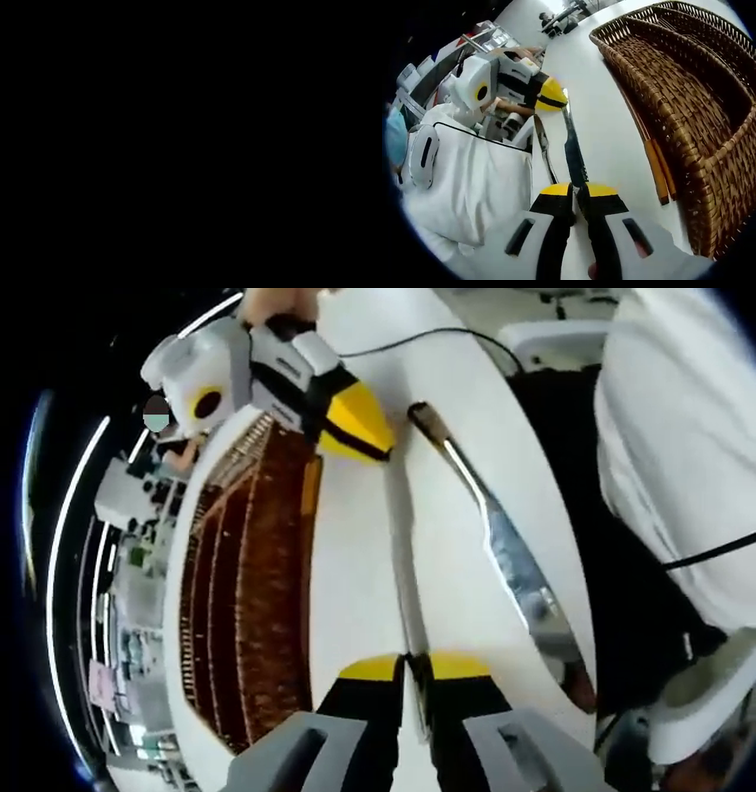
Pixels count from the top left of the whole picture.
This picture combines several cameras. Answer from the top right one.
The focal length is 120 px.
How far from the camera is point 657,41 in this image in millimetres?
115

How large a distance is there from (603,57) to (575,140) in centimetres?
16.8

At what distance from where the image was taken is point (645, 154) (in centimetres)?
10.1

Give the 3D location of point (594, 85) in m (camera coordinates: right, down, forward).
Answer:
(0.030, -0.073, 0.185)

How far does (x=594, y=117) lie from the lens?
0.159 m

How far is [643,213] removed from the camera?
78 millimetres

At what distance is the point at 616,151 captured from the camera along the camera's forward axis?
12.1 cm

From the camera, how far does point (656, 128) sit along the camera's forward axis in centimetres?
9.7

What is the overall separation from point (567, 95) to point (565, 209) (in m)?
0.188

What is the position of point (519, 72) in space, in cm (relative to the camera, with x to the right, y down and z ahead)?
(-8.0, -8.5, 15.1)

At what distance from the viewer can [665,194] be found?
0.229ft

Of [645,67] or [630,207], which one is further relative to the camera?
[645,67]

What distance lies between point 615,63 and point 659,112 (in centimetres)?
8.9

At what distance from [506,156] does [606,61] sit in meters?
0.320

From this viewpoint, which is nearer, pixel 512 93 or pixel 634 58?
pixel 634 58

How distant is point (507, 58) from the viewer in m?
0.135

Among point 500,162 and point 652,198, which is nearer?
point 652,198
